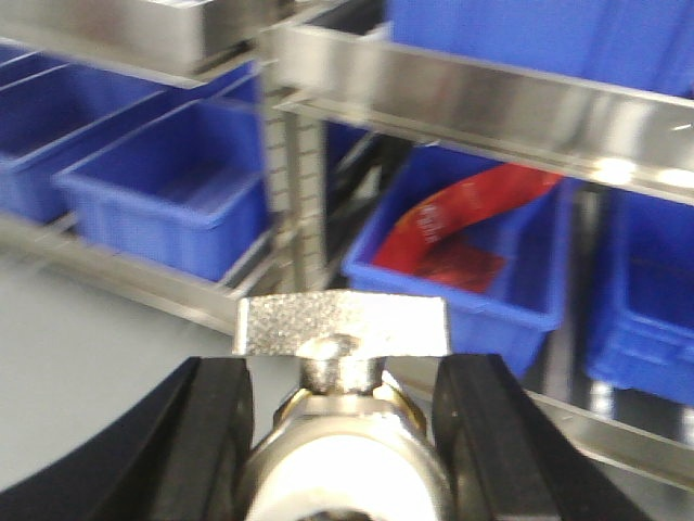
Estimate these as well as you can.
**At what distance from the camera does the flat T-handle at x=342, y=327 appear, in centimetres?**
Approximately 11 cm.

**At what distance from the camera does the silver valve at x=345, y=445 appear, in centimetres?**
Approximately 9 cm.

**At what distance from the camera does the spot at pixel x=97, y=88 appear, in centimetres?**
Approximately 146 cm.

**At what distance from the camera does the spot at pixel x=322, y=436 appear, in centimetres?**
Approximately 10 cm.

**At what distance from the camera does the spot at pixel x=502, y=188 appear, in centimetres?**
Approximately 107 cm.

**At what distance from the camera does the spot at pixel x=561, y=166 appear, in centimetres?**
Approximately 59 cm.

